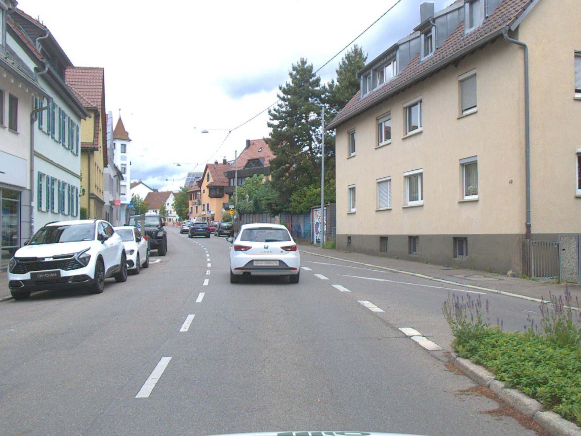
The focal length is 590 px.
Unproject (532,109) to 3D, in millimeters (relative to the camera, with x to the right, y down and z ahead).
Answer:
(7225, -3080, 17454)

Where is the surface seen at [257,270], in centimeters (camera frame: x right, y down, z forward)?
(-76, 116, 1358)

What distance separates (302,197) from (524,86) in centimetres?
2410

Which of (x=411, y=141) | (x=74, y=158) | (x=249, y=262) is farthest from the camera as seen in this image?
(x=74, y=158)

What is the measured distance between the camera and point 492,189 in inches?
739

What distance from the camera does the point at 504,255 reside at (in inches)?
716

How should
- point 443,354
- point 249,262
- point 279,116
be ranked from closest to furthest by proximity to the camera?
point 443,354 < point 249,262 < point 279,116

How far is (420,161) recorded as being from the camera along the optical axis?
2366 centimetres

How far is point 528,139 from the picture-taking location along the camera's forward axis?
681 inches

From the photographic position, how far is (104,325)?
8792 mm

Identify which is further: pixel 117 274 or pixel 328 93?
pixel 328 93

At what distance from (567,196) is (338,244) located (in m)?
16.8

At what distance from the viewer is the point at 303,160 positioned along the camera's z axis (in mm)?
39983

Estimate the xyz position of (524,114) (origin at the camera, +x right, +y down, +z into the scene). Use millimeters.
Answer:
(6952, -2931, 17371)

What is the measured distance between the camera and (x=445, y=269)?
2024 cm

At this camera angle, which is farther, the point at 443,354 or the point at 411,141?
the point at 411,141

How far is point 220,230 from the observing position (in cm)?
5757

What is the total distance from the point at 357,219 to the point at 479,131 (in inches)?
460

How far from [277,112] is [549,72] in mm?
24998

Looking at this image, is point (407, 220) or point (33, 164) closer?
point (33, 164)

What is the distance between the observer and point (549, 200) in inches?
689

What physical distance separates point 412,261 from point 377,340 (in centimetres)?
1734

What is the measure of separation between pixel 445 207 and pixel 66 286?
14.1m
